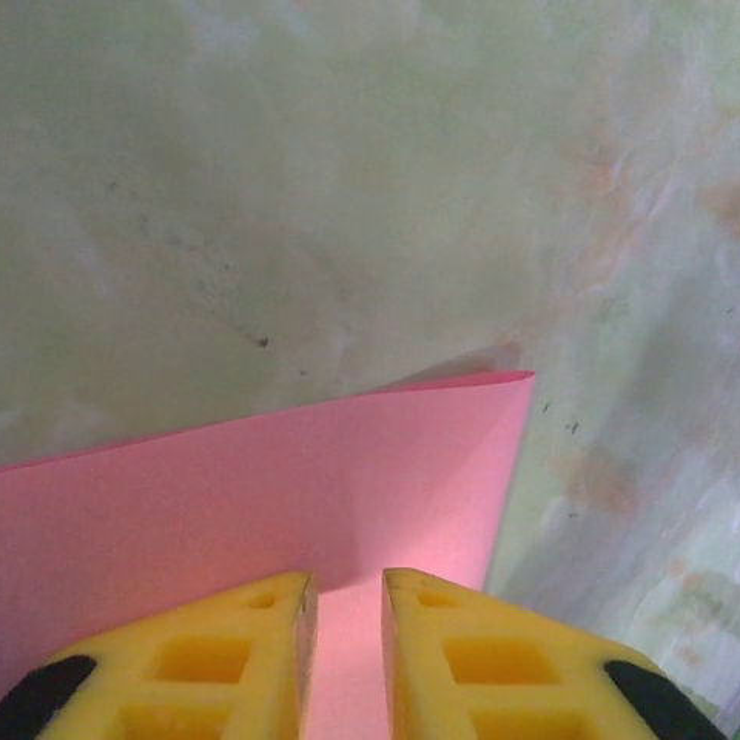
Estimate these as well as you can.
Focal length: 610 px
<question>in gripper frame, up/down to the sheet at (230, 494)? Measure in centimetres. Return JSON. Count down as positive.</question>
<answer>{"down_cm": -2.1}</answer>
<question>For the sheet at (230, 494), what's the left/right correction for the gripper? Measure in centimetres. Return JSON. Use signs: + is right.</question>
<answer>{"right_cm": -1.5}</answer>
